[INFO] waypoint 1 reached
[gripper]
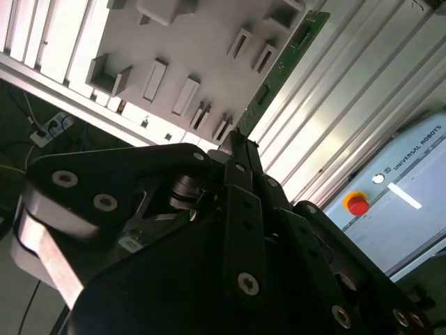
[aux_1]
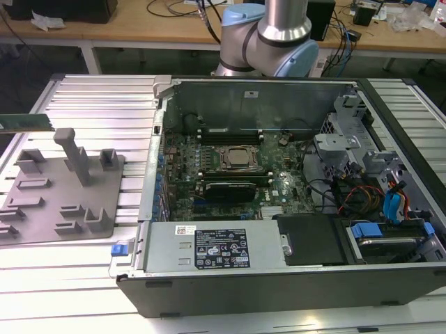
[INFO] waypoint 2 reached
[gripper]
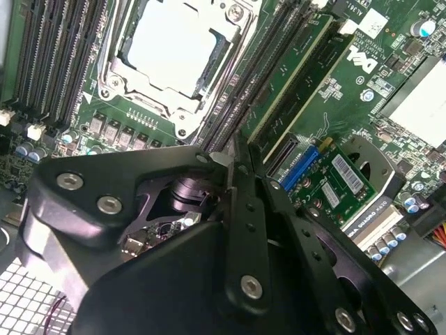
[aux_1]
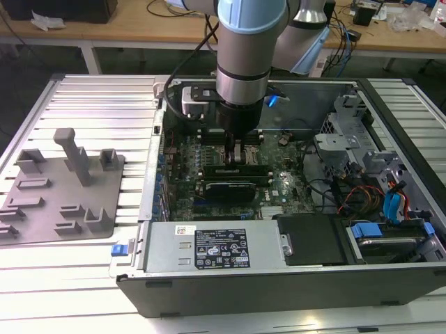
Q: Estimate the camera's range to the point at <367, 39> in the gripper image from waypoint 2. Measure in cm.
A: 16.1 centimeters.
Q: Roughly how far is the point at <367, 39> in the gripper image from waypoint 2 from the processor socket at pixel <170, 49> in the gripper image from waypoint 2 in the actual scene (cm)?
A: 11.6 centimeters.
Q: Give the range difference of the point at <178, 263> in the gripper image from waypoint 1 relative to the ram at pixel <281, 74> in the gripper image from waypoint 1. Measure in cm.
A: -9.4 centimeters.
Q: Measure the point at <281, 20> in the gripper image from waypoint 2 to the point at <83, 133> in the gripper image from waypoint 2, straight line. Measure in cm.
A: 15.1 centimeters.
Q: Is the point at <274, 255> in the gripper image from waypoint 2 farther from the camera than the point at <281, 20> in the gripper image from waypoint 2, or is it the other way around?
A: The point at <281, 20> in the gripper image from waypoint 2.
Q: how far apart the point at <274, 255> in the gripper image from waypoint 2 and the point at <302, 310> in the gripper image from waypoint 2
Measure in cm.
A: 2.1 centimeters.
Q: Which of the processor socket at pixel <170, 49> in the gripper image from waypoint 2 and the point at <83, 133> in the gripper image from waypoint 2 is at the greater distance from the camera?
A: The point at <83, 133> in the gripper image from waypoint 2.
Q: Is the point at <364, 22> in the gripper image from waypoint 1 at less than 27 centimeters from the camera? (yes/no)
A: No.
